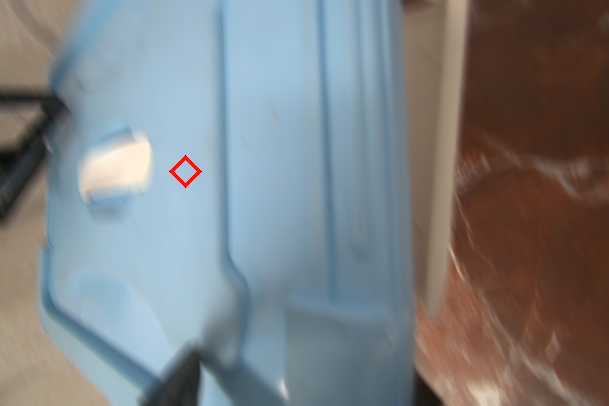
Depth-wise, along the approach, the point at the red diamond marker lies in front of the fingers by 4.4 centimetres.
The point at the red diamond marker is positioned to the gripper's left.
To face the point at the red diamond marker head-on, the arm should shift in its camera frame up.
